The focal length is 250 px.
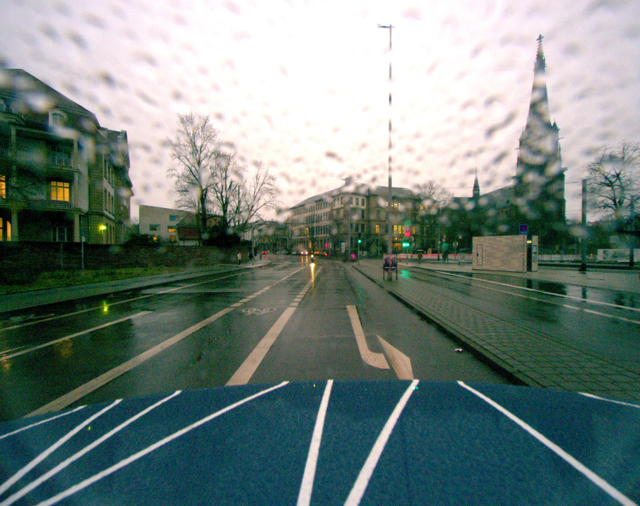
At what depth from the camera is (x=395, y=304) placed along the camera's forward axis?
773 centimetres

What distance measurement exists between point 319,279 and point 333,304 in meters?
7.28

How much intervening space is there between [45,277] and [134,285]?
6817 mm

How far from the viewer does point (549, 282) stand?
1275 cm

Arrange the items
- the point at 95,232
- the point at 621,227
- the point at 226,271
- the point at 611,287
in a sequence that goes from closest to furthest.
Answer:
the point at 611,287 < the point at 226,271 < the point at 95,232 < the point at 621,227

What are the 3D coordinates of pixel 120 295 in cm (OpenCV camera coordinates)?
(-835, 177, 1108)

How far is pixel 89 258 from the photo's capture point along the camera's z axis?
22.7m

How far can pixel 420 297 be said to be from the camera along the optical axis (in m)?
7.99

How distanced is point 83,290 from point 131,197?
6493cm

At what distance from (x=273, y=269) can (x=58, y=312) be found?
57.0 feet

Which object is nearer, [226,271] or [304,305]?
[304,305]

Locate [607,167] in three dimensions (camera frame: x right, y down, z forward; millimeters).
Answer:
(49721, -14713, 41404)

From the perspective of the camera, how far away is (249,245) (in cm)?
4163

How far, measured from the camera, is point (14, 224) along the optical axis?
29.2m

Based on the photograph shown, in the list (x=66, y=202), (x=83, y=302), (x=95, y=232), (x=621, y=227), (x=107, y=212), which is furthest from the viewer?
(x=621, y=227)

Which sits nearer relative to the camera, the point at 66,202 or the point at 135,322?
the point at 135,322

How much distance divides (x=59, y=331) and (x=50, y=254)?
70.9 feet

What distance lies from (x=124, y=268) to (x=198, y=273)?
601 cm

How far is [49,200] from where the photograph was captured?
28.7 metres

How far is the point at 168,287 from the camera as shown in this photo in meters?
14.0

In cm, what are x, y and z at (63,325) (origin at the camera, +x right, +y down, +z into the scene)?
(-641, 183, 667)

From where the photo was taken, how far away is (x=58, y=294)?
10.7 m

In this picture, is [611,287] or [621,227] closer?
[611,287]
